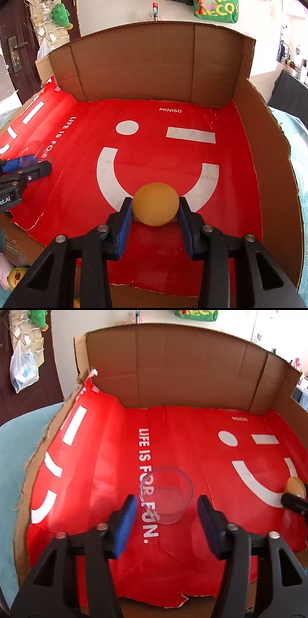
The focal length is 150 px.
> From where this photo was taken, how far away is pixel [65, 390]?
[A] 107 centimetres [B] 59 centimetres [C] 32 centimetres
[A]
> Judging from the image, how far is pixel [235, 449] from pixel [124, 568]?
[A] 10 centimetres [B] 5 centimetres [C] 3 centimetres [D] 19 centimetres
[D]
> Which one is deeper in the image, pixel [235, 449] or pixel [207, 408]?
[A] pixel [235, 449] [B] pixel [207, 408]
[B]
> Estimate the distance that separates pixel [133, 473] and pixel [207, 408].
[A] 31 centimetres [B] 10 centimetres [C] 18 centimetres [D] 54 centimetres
[C]
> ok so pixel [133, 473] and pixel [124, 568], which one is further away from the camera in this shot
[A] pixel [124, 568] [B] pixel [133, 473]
[B]
